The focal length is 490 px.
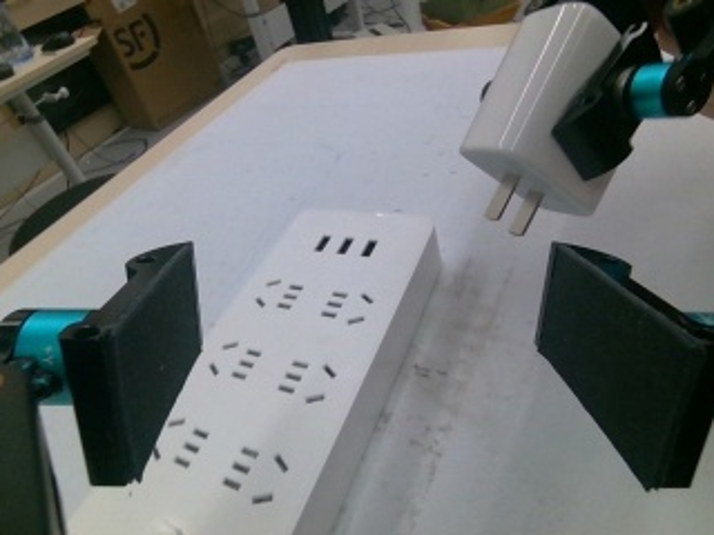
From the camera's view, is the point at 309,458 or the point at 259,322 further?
the point at 259,322

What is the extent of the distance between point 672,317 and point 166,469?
17.7cm

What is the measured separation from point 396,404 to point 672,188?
0.661 ft

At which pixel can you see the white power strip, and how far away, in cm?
[300,368], 20.6 cm

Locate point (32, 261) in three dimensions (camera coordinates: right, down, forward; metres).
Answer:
(-0.292, -0.005, 0.416)

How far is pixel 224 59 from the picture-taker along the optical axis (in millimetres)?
2607

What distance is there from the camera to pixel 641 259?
24.7 centimetres

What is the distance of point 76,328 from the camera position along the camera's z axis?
0.070m

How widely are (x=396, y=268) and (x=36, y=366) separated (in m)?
0.180

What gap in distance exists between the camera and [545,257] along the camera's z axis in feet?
0.864

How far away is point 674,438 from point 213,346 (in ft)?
0.630

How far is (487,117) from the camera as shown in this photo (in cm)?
15.2

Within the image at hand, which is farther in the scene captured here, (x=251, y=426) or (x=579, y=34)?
(x=251, y=426)

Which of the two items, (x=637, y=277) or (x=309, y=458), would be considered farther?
(x=637, y=277)

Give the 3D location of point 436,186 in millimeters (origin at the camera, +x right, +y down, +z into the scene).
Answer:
(54, -56, 335)

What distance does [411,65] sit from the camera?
1.650ft

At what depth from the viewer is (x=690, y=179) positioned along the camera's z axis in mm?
283

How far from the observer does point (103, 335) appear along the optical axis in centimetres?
6.7
